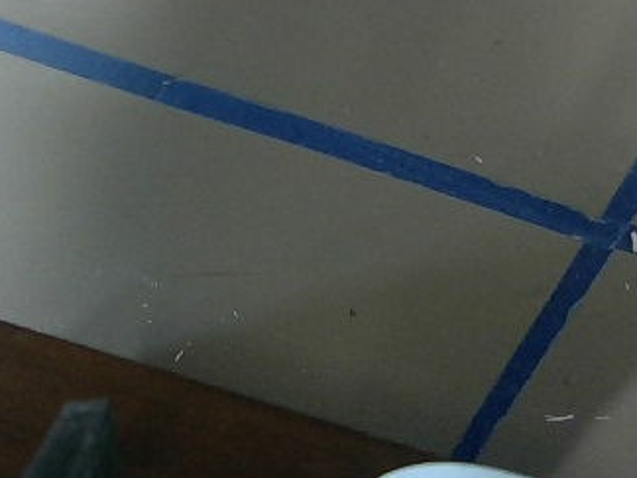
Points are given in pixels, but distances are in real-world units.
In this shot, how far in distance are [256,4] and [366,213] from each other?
0.074 metres

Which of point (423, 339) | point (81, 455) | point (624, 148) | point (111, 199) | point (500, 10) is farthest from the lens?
point (423, 339)

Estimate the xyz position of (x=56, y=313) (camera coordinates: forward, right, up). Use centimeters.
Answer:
(32.0, -9.1, -2.6)

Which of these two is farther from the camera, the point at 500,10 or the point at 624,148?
the point at 624,148

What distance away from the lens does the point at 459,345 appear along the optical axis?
1.027 feet

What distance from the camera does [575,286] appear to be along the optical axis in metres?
0.295

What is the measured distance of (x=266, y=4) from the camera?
0.248 meters

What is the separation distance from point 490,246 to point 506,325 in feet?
0.107

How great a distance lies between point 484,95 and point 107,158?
0.379 feet

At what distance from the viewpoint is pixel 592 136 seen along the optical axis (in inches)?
10.35

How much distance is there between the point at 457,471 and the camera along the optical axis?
0.472 ft

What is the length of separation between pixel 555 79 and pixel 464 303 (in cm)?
8.4

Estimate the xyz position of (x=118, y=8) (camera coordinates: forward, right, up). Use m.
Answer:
(0.252, -0.055, 0.064)

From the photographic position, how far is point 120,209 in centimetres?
29.2

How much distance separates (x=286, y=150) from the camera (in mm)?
274

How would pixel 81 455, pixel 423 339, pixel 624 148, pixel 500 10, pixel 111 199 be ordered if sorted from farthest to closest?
pixel 423 339 > pixel 111 199 > pixel 624 148 > pixel 500 10 > pixel 81 455

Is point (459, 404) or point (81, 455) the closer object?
point (81, 455)

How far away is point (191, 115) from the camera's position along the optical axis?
0.270m

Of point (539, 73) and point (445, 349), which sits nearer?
point (539, 73)

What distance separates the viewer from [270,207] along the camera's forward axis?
0.287 meters

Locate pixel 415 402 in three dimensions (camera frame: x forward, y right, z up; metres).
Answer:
(0.330, 0.034, -0.058)

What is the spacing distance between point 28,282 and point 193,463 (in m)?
0.111
